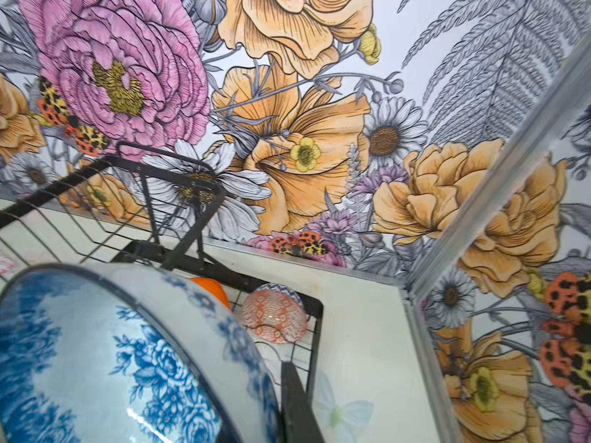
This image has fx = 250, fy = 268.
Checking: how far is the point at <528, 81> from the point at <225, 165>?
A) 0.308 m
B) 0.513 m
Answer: B) 0.513 m
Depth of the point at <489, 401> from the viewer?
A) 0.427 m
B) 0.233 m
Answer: A) 0.427 m
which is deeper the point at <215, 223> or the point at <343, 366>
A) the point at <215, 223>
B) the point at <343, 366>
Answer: A) the point at <215, 223>
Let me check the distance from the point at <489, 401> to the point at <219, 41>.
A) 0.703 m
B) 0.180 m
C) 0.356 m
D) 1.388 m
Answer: A) 0.703 m
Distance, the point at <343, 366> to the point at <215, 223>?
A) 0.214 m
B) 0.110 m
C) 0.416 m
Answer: C) 0.416 m
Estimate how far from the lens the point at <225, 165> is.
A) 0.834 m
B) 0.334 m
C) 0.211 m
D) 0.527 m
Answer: D) 0.527 m
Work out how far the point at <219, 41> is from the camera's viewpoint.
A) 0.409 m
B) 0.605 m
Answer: A) 0.409 m
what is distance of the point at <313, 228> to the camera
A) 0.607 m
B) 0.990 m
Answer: A) 0.607 m
